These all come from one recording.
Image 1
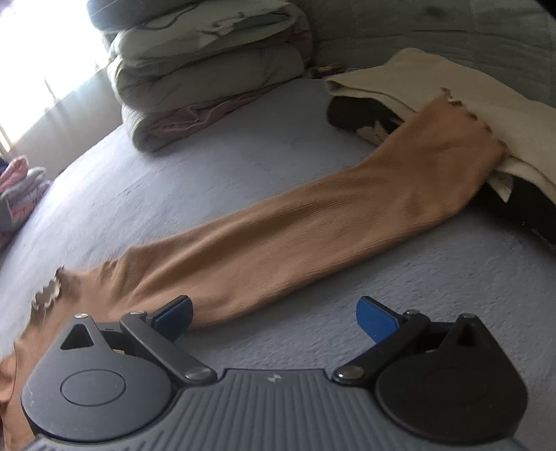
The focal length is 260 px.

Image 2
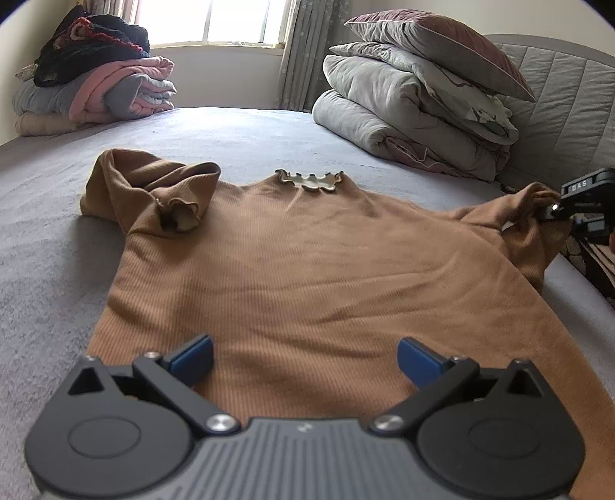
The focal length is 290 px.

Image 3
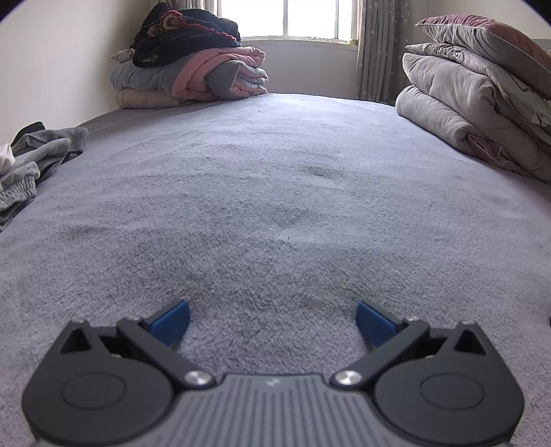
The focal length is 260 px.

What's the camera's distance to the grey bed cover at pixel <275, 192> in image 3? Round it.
26 cm.
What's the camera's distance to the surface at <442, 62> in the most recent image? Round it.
55 cm.
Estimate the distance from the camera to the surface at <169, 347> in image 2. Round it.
13 cm.
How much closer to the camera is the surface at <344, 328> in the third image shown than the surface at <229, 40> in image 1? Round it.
28 cm.
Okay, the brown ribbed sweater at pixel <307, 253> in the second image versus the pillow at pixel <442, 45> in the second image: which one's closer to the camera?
The brown ribbed sweater.
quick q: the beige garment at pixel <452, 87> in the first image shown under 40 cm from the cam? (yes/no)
Yes.
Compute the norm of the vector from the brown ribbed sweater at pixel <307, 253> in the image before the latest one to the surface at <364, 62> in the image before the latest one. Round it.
78 cm.
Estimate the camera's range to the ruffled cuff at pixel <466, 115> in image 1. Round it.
15 cm.
